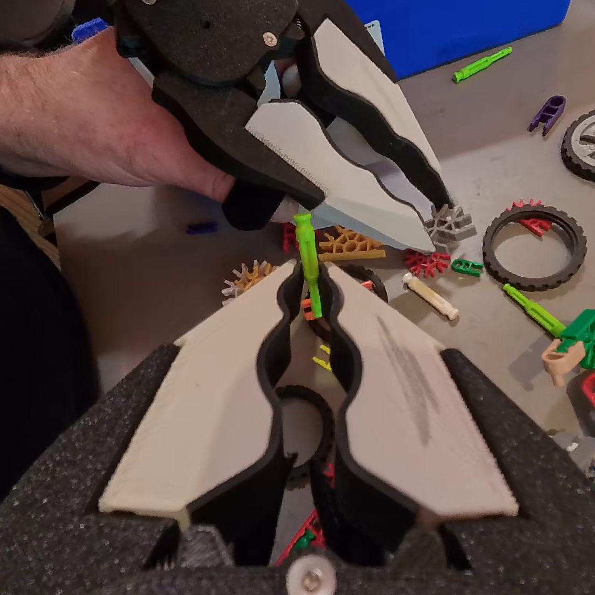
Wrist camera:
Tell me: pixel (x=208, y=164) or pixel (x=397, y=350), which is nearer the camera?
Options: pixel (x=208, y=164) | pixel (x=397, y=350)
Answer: pixel (x=397, y=350)
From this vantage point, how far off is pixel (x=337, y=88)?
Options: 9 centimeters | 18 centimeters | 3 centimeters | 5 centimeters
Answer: 18 centimeters
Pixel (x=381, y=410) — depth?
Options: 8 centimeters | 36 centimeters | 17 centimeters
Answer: 8 centimeters
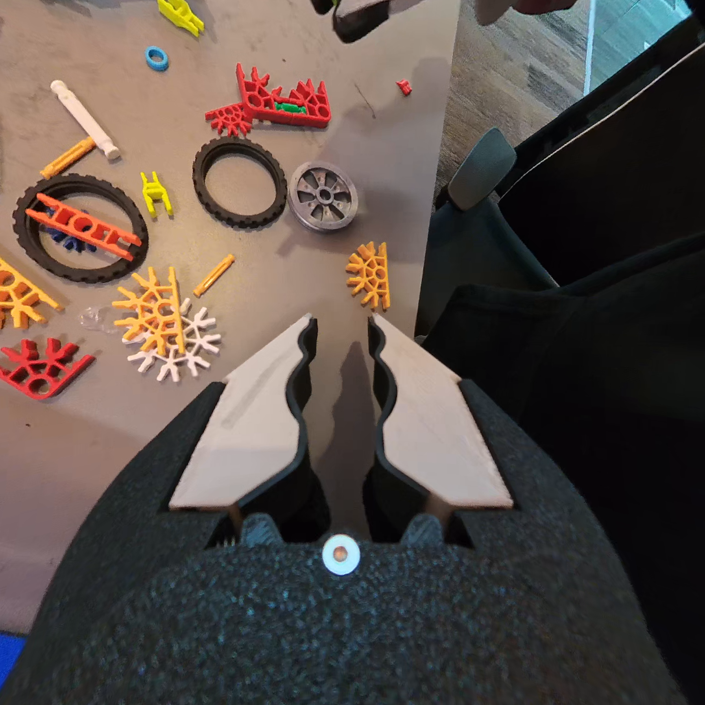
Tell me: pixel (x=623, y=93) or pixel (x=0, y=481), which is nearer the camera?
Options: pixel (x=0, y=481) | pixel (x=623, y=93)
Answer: pixel (x=0, y=481)
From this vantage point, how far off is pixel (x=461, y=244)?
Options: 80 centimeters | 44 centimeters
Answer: 80 centimeters
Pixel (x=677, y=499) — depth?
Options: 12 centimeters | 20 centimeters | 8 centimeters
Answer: 12 centimeters
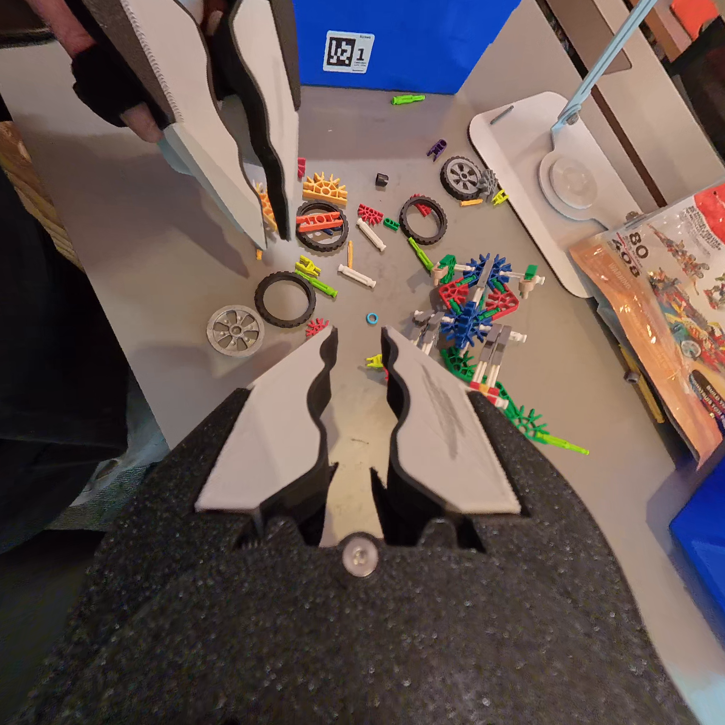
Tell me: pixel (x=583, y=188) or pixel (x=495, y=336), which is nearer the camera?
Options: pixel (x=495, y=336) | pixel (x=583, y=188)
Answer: pixel (x=495, y=336)
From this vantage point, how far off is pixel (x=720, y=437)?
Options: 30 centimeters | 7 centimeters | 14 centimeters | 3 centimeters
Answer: 30 centimeters
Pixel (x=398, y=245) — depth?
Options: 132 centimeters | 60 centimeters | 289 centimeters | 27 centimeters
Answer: 27 centimeters
